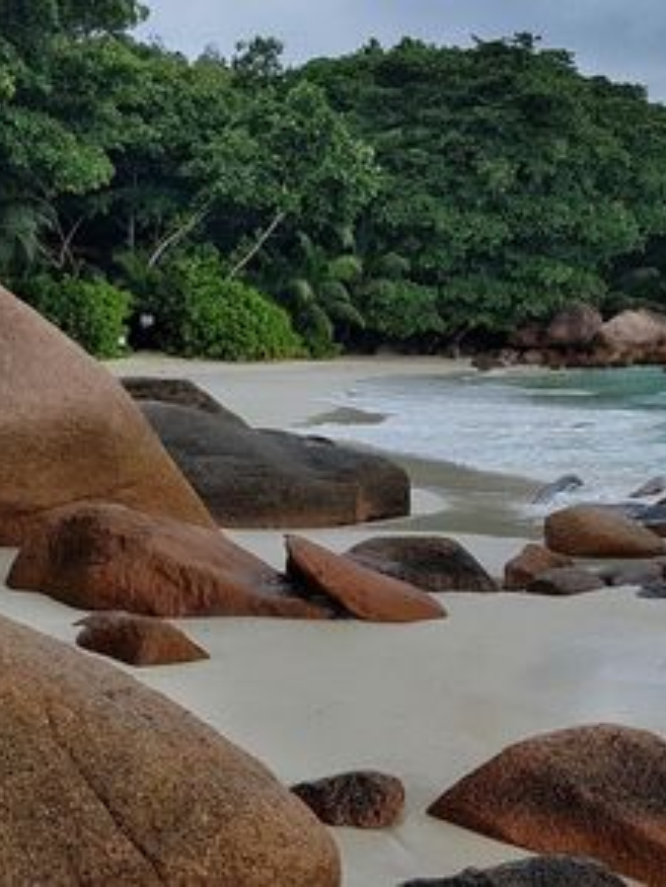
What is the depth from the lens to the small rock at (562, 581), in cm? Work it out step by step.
Opposite edges: (527, 587), (605, 579)
Real size across the view ≈ 32.9 cm
Apparent size = √((605 − 527)² + (587 − 579)²) = 78 px
Focal length ≈ 1590 px
Depth = focal length × real size ÷ apparent size = 1590 × 32.9 ÷ 78 = 670.7 cm
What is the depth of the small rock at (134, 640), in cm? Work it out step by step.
Opposite edges: (75, 635), (209, 654)
Real size across the view ≈ 39.2 cm
Apparent size = √((209 − 75)² + (654 − 635)²) = 135 px
Depth = focal length × real size ÷ apparent size = 1590 × 39.2 ÷ 135 = 461.7 cm
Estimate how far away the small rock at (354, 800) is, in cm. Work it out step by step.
Opposite edges: (291, 791), (405, 791)
Real size across the view ≈ 25.1 cm
Apparent size = 405 − 291 = 114 px
Depth = focal length × real size ÷ apparent size = 1590 × 25.1 ÷ 114 = 350.1 cm
